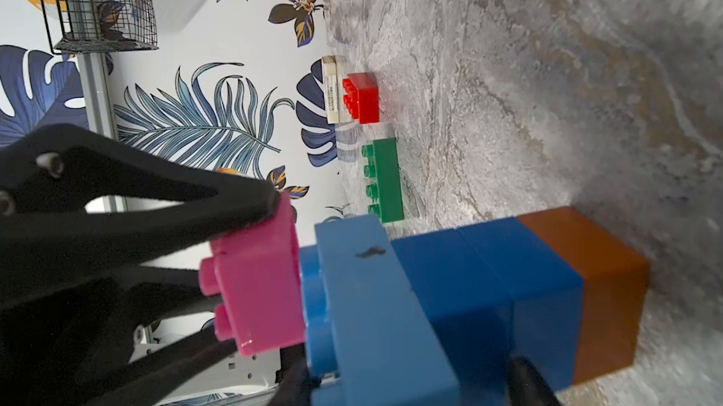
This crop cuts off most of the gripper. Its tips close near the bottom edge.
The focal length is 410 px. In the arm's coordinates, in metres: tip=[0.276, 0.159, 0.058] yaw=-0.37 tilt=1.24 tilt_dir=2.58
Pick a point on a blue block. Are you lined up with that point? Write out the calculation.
Blue block: at (482, 294)
Where the gripper would land if lowered straight down: (618, 328)
Offset right in the image: about 0.002 m
Offset up in the image: about 0.021 m
Image right, in the arm's axes = (cos(yaw), sin(yaw)) = (cos(-0.37), sin(-0.37)) = (0.932, -0.362)
Image up, in the arm's axes = (-sin(yaw), cos(yaw)) = (0.362, 0.932)
Move = offset right * image right + offset up * image up = 0.002 * (0.932, -0.362) + 0.021 * (0.362, 0.932) = (0.009, 0.019) m
New position = tip + move = (0.276, 0.159) + (0.009, 0.019) = (0.285, 0.178) m
Length of the move = sqrt(0.009^2 + 0.019^2) = 0.021 m
Lined up (within 0.02 m)? 0.021 >= 0.02, so no
